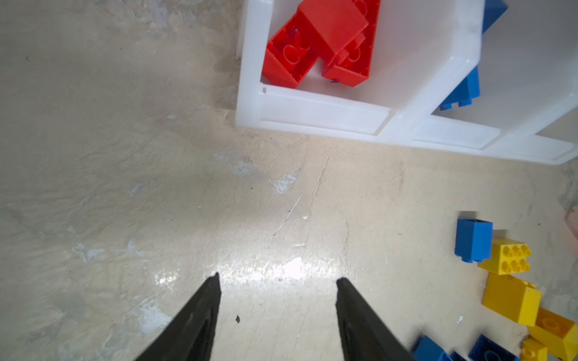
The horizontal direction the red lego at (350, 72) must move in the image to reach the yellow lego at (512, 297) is right.
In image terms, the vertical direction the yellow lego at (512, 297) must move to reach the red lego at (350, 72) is up.
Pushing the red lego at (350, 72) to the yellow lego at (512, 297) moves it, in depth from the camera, farther
